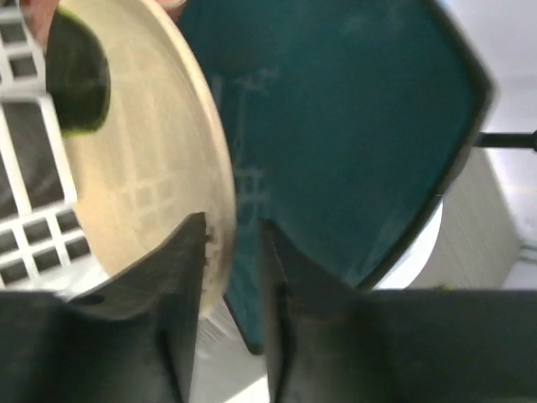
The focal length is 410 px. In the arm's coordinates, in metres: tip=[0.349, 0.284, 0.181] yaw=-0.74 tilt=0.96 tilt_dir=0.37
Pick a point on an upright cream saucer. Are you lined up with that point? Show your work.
Upright cream saucer: pixel (145, 156)
Spot straight below the gripper: (107, 189)
Offset right in the image: about -0.016 m, ignoring height (the point only appears right of the landing spot because of the viewpoint)
Offset up in the image: about 0.023 m
Image right, in the arm's axes = (cos(yaw), sin(yaw)) = (cos(-0.74), sin(-0.74)) = (0.738, -0.674)
Image up, in the arm's axes = (-sin(yaw), cos(yaw)) = (0.674, 0.738)
Move = offset right * image right + offset up * image up = -0.016 * (0.738, -0.674) + 0.023 * (0.674, 0.738) = (0.004, 0.028) m
Goal = tip + move = (0.349, 0.284) + (0.004, 0.028) = (0.353, 0.312) m
Distance to move = sqrt(0.004^2 + 0.028^2) = 0.028 m
Lined up (within 0.02 m)? 0.028 >= 0.02, so no
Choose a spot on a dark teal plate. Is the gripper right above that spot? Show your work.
Dark teal plate: pixel (326, 108)
Spot straight below the gripper: (107, 189)
Offset right in the image: about 0.037 m
Offset up in the image: about 0.042 m
Image right, in the arm's axes = (cos(yaw), sin(yaw)) = (cos(-0.74), sin(-0.74)) = (0.738, -0.674)
Image up, in the arm's axes = (-sin(yaw), cos(yaw)) = (0.674, 0.738)
Move = offset right * image right + offset up * image up = 0.037 * (0.738, -0.674) + 0.042 * (0.674, 0.738) = (0.056, 0.006) m
Goal = tip + move = (0.349, 0.284) + (0.056, 0.006) = (0.405, 0.290) m
Distance to move = sqrt(0.056^2 + 0.006^2) = 0.056 m
Lined up (within 0.02 m)? 0.056 >= 0.02, so no
